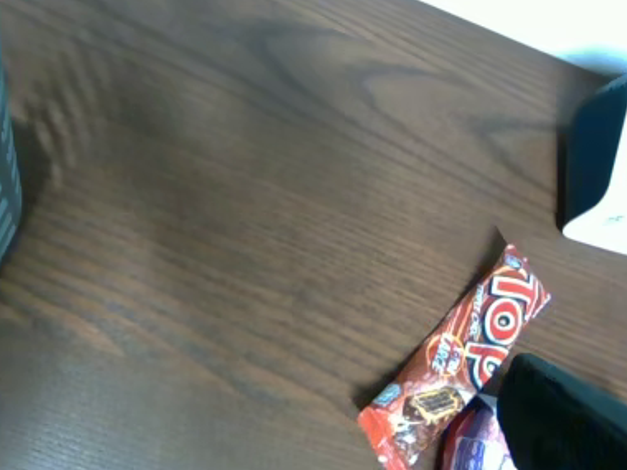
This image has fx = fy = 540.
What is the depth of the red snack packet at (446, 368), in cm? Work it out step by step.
True span ~ 16.2 cm
Edge pixels: (377, 454), (529, 268)
Apparent span = sqrt((529 - 377)**2 + (454 - 268)**2) = 240 px
Distance = focal length * true span / apparent span = 540 * 16.2 / 240 = 36.5 cm
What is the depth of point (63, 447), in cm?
30.1
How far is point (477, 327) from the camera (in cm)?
35.5
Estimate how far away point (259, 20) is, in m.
0.421
